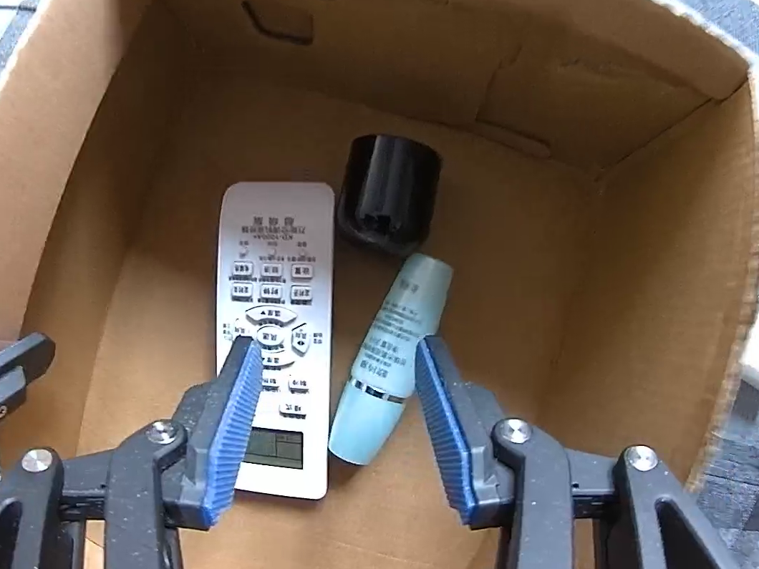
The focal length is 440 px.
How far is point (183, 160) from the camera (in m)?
0.202
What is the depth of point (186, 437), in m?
0.076
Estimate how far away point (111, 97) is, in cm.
14.9
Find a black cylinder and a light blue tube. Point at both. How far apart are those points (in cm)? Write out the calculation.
Black cylinder: at (389, 196), depth ≈ 16.2 cm
Light blue tube: at (396, 353), depth ≈ 16.1 cm
Difference in the image plane ≈ 5.9 cm
Depth difference = 16.2 - 16.1 = 0.1 cm
Distance = √(difference in the image plane² + depth difference²) = √(5.9² + 0.1²) = 5.9 cm
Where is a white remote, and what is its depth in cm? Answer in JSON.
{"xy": [278, 310], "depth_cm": 16.8}
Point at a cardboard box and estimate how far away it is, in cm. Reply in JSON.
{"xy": [13, 196], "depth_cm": 11.5}
